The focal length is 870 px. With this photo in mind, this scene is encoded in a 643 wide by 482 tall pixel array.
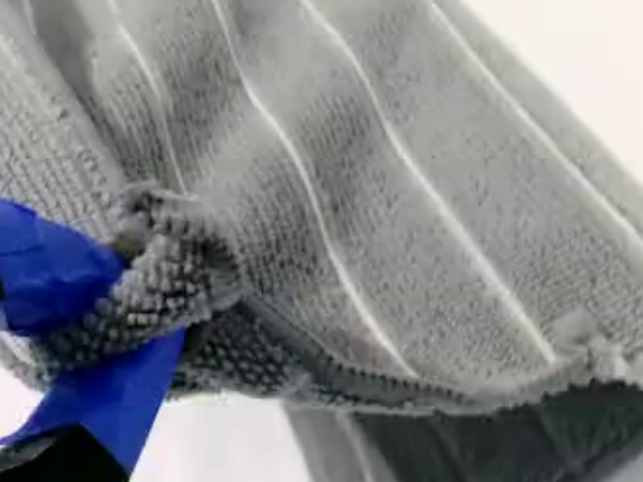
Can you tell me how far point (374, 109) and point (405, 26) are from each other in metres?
0.027

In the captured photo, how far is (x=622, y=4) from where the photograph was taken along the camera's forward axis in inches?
8.49

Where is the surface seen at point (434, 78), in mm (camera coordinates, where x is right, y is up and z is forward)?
(29, 42, 227)

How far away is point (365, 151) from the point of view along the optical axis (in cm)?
22.8

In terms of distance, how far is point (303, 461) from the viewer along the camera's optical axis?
262 mm

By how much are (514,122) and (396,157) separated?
0.030m

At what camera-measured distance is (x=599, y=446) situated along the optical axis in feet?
0.649

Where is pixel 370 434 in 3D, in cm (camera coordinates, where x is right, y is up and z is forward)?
(1.3, -5.3, 24.2)

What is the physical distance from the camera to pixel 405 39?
0.239 meters

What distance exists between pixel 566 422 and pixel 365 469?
6.4 cm

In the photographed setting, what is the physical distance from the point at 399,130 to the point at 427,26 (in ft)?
0.111

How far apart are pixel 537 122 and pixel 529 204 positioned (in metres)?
0.024

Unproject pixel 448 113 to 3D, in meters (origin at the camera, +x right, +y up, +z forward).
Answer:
(0.031, 0.031, 0.219)

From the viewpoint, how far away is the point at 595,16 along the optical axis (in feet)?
0.722

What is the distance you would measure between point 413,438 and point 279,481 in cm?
5.7

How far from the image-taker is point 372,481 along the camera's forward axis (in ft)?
0.792

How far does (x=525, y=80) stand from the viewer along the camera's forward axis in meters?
0.220

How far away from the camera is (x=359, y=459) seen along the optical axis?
0.805 ft
